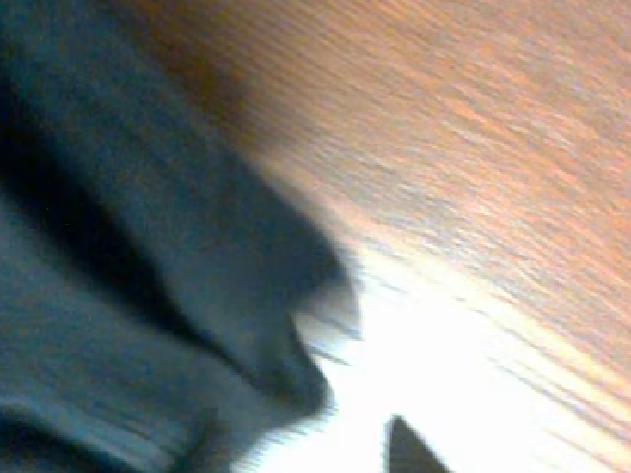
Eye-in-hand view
Which is the closer of the two, the surface at (270,466) or the surface at (129,109)?
=> The surface at (129,109)
If I drew a straight line from the surface at (208,324) to the surface at (270,466), how long would it be?
=> 51 mm
How far is the surface at (129,109) away from the surface at (281,212)?
=> 41 mm
distance camera the surface at (281,212)
=> 133 mm
Depth to the surface at (200,52), please.
=> 120 mm
